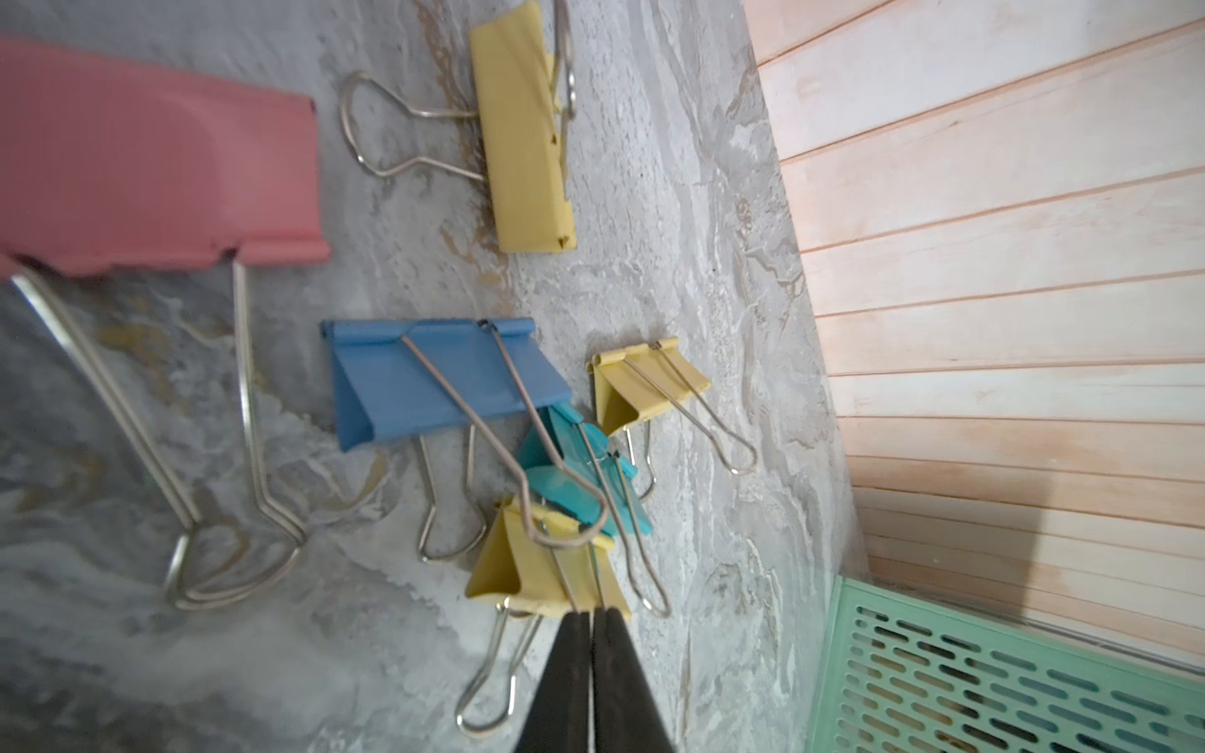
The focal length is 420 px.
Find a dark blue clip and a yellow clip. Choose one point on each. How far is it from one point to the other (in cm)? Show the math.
Dark blue clip: at (391, 398), depth ≈ 8.2 cm
Yellow clip: at (512, 64), depth ≈ 10.2 cm
Difference across the image ≈ 7.8 cm
Depth difference = 10.2 − 8.2 = 2.0 cm
Total distance = √(difference across the image² + depth difference²) = √(7.8² + 2.0²) = 8.1 cm
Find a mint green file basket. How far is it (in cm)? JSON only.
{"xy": [935, 681], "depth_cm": 35.5}
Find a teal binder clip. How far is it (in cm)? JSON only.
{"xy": [579, 437], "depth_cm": 12.9}
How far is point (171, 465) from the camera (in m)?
0.070
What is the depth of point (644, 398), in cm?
14.2
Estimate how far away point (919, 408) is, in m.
0.421
